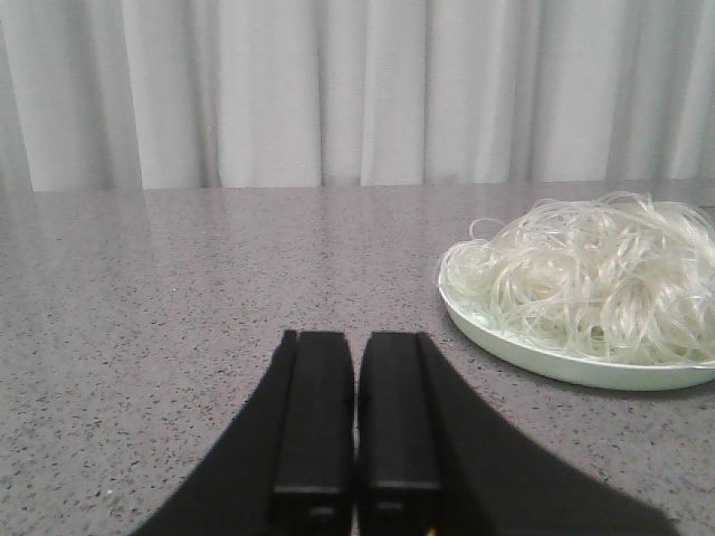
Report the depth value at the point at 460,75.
It's 0.697 meters away.
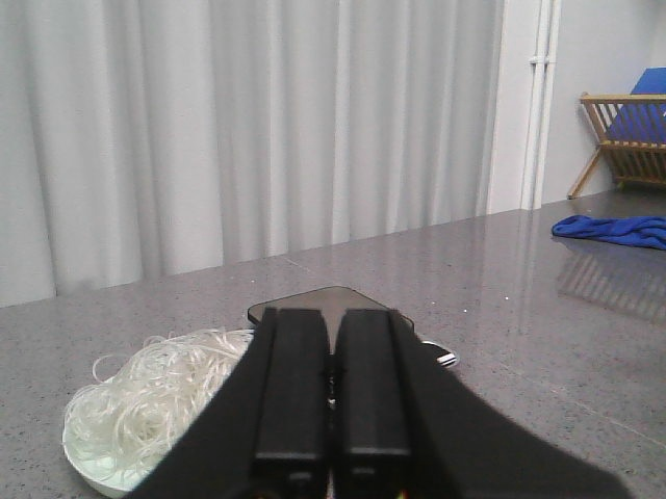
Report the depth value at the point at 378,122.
It's 0.986 meters away.
